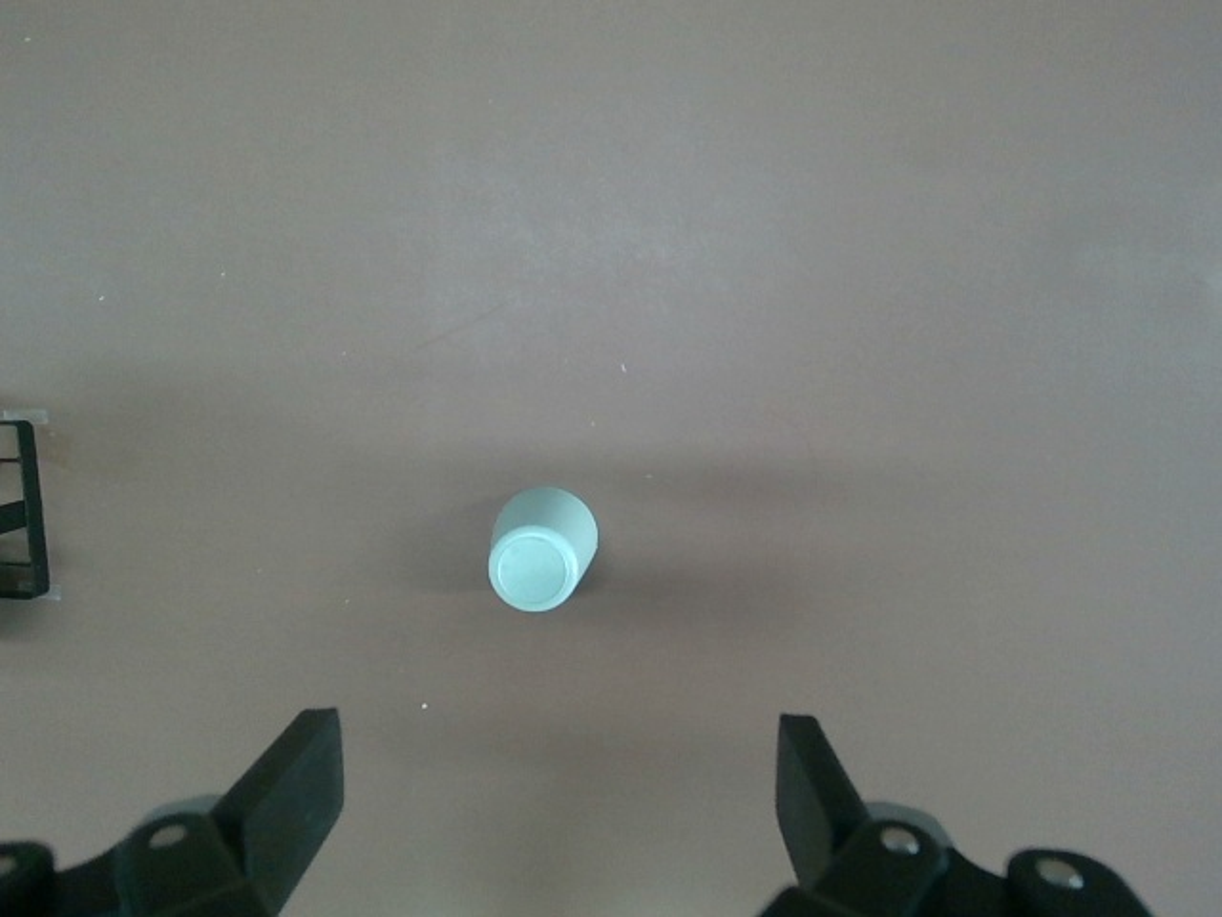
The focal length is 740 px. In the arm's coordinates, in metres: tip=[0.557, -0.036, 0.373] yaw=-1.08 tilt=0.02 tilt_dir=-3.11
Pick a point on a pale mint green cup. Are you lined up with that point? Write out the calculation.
Pale mint green cup: at (545, 533)
Where the gripper would land: (600, 475)
Offset right in the image: about -0.032 m
Offset up in the image: about -0.024 m
Image right, in the arm's axes = (cos(yaw), sin(yaw)) = (cos(-1.08), sin(-1.08)) = (0.471, -0.882)
Image up, in the arm's axes = (-sin(yaw), cos(yaw)) = (0.882, 0.471)
Move = offset right * image right + offset up * image up = -0.032 * (0.471, -0.882) + (-0.024) * (0.882, 0.471) = (-0.036, 0.017) m
Goal = tip + move = (0.557, -0.036) + (-0.036, 0.017) = (0.521, -0.019) m
Length of the move = sqrt((-0.036)^2 + 0.017^2) = 0.040 m
Lined up (within 0.02 m)? 0.040 >= 0.02, so no
